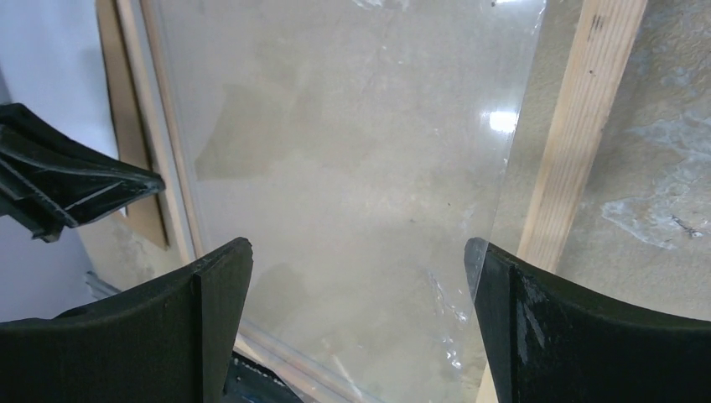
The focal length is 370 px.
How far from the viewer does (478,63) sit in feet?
0.577

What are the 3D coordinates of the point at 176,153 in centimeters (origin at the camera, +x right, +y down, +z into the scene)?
(-17.6, -5.2, 34.3)

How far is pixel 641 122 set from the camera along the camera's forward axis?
0.150m

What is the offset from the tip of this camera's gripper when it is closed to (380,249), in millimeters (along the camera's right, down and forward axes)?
(14, 14, 106)

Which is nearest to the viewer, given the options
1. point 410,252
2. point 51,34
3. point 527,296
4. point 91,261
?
point 527,296

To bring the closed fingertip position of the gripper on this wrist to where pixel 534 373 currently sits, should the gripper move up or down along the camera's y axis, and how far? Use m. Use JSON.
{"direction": "down", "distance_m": 0.027}

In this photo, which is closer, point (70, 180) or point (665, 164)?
point (665, 164)

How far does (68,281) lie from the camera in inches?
26.11

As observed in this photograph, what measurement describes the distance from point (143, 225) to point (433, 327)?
37.6 cm

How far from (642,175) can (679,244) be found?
35 mm

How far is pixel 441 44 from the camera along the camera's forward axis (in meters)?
0.182

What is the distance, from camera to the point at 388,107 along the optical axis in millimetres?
211

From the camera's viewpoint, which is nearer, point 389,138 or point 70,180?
point 389,138

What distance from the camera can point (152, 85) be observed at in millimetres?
319

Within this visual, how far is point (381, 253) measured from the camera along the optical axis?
257 mm

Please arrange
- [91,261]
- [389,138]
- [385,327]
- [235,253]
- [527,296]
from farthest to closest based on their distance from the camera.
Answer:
[91,261]
[385,327]
[389,138]
[235,253]
[527,296]

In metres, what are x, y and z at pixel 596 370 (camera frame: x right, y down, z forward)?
(0.044, 0.030, 0.067)

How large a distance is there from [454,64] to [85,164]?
0.306m

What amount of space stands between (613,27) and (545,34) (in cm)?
2.9

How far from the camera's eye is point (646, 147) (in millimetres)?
153

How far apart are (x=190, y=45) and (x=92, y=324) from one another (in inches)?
10.92

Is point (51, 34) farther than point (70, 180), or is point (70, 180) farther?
point (51, 34)

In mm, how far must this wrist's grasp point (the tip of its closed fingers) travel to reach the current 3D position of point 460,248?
94

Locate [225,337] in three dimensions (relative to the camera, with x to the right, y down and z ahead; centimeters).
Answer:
(-4.5, 4.3, 12.0)

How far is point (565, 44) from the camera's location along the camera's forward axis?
15.4 centimetres

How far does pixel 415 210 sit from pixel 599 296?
14.4 centimetres

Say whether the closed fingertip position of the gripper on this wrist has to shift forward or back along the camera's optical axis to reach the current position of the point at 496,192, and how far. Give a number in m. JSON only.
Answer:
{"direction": "forward", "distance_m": 0.046}
